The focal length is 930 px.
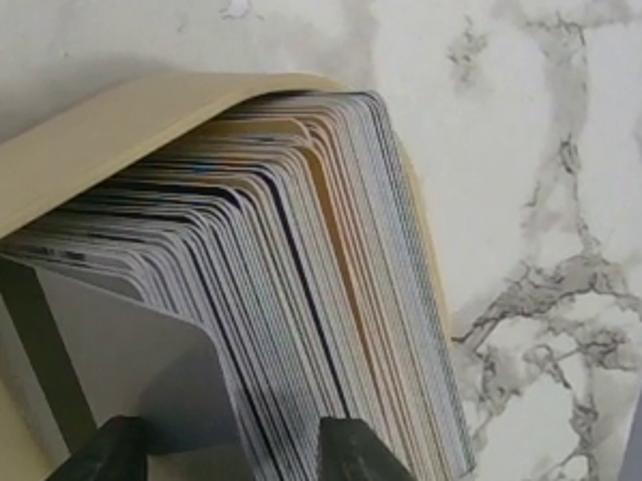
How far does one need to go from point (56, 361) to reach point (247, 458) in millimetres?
40

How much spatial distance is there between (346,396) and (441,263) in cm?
12.1

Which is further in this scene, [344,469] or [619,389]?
[619,389]

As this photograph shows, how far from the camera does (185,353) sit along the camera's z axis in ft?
0.43

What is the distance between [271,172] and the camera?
0.14m

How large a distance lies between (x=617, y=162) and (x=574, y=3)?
6.0 cm

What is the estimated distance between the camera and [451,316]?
274 millimetres

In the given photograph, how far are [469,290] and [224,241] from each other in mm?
157

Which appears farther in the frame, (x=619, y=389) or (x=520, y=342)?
(x=619, y=389)

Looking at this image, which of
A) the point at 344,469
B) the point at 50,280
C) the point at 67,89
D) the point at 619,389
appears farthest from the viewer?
the point at 619,389

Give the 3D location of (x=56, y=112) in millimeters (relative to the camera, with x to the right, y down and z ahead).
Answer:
(-51, -24, 179)

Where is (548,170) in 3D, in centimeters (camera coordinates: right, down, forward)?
(7.0, -2.1, 29.4)

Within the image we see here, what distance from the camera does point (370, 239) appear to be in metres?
0.15

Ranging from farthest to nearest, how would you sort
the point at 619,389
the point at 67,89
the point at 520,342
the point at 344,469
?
the point at 619,389 → the point at 520,342 → the point at 67,89 → the point at 344,469

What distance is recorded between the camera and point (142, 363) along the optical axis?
0.451ft

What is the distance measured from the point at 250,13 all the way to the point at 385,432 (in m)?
0.10

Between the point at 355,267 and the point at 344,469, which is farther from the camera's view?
the point at 355,267

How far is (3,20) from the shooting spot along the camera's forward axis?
6.65 inches

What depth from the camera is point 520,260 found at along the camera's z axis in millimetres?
293

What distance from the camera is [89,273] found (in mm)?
131

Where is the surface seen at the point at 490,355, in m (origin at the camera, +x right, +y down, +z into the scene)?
(0.052, 0.036, 0.292)

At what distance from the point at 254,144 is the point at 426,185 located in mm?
115

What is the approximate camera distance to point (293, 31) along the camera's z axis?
216 millimetres
